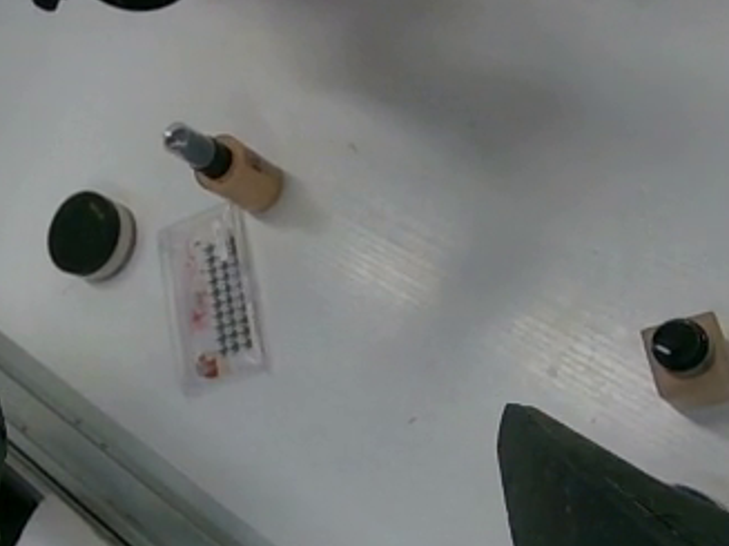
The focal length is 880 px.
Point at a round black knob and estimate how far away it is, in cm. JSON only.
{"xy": [678, 344], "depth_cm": 35.1}
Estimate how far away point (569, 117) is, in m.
0.49
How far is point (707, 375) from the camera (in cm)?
36.4
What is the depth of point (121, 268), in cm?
63.6
